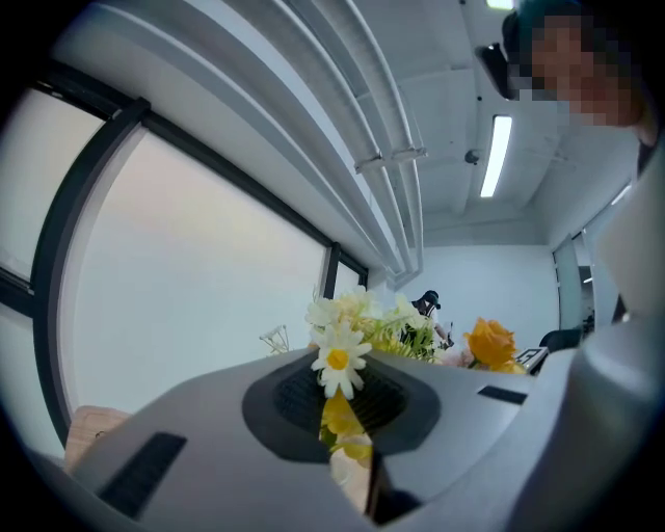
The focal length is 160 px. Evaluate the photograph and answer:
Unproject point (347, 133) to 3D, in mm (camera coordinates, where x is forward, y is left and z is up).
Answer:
(634, -76, 663)

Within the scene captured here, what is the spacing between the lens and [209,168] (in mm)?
608

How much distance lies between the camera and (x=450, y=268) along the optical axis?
2.43 m

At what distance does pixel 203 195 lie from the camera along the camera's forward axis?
610 millimetres

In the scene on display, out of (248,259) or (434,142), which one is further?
(434,142)

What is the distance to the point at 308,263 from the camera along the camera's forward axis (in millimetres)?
1276

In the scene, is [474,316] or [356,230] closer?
[356,230]

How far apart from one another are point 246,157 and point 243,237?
0.43 m

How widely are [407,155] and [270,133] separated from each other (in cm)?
68.2

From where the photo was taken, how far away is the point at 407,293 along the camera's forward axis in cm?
267.7

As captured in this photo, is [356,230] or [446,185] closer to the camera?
[356,230]

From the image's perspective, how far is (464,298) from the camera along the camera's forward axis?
2.15m

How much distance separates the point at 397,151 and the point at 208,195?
100.8 centimetres

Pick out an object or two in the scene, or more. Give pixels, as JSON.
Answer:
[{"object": "orange rose", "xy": [490, 340]}, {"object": "white daisy", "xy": [338, 357]}]

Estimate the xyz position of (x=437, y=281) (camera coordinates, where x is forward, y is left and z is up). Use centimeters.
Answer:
(248.0, -188.2, -24.2)

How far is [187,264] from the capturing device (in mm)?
567

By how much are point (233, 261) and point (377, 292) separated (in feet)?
5.80

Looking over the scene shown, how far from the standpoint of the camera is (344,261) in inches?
64.46
